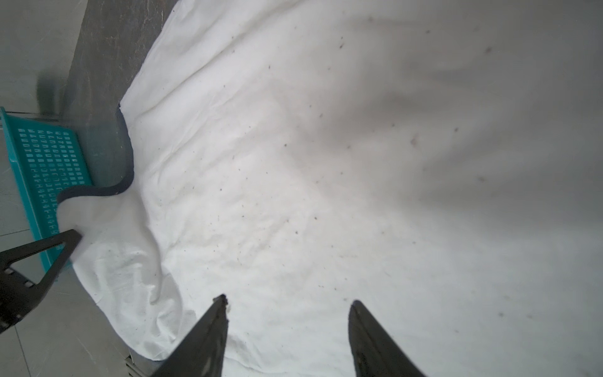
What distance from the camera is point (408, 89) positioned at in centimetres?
12.0

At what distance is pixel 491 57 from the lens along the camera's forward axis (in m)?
0.100

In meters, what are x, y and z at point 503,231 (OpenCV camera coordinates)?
(0.108, 0.021, 0.108)

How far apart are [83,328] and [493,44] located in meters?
0.963

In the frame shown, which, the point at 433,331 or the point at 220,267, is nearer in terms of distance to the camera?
the point at 433,331

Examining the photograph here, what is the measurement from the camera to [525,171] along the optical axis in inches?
3.95

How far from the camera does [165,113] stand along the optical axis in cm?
26.5

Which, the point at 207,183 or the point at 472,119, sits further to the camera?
the point at 207,183

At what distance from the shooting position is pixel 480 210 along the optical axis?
0.112 metres

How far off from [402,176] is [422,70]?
0.056 metres

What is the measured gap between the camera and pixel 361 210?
0.148 meters

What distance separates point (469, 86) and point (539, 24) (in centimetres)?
2.9

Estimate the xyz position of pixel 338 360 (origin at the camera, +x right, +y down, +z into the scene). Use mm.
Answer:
(40, 139, 183)

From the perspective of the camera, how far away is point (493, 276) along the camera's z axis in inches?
4.48

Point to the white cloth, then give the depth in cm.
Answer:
[325,163], 15.6 cm

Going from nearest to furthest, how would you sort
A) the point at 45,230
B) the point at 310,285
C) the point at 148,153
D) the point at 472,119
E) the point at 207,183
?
the point at 472,119
the point at 310,285
the point at 207,183
the point at 148,153
the point at 45,230

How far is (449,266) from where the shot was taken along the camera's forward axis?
0.124m

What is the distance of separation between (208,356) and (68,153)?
2.157ft
